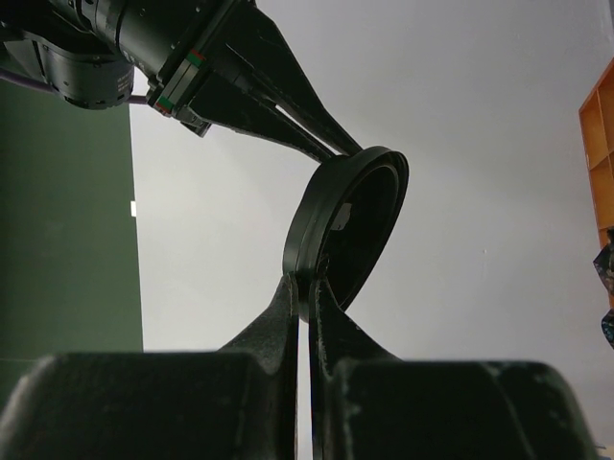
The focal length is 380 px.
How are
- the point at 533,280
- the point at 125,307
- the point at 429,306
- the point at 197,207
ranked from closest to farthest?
1. the point at 533,280
2. the point at 429,306
3. the point at 197,207
4. the point at 125,307

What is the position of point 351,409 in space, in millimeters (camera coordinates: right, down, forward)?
(3, 16, 33)

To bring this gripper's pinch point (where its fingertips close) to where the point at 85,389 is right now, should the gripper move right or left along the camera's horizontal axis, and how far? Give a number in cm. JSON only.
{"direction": "left", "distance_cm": 1.8}

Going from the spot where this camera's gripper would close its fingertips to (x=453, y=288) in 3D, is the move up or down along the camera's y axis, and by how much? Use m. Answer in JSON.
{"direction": "down", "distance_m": 0.075}

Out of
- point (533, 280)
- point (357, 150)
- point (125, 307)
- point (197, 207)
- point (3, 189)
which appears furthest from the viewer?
point (3, 189)

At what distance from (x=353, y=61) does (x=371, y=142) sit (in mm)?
156

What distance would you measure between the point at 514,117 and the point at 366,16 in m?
0.320

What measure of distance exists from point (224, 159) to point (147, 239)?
0.265 metres

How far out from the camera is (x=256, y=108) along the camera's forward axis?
173 mm

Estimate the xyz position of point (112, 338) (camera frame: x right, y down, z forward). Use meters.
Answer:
(-0.833, 0.449, 1.554)

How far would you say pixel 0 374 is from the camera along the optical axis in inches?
68.75

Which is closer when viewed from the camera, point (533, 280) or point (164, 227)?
point (533, 280)

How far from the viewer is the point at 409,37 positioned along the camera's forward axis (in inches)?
25.31

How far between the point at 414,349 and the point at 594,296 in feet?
0.889

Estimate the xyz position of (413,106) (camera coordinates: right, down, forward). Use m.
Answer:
(0.173, -0.212, 0.638)

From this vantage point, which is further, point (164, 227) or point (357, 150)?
point (164, 227)

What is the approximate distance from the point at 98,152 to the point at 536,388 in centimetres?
183.9

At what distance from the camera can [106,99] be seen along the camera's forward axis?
258 millimetres

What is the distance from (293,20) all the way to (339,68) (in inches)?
5.89

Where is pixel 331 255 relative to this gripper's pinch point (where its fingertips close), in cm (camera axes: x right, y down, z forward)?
(1.2, -0.6, 5.5)

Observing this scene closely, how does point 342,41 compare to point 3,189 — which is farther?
point 3,189

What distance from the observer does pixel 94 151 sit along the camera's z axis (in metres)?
1.590

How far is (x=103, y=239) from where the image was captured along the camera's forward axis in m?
1.587

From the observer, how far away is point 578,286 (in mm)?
534

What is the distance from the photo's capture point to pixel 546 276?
0.552 metres

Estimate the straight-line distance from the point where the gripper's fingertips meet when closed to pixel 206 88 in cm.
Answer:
9.8

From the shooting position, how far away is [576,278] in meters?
0.536
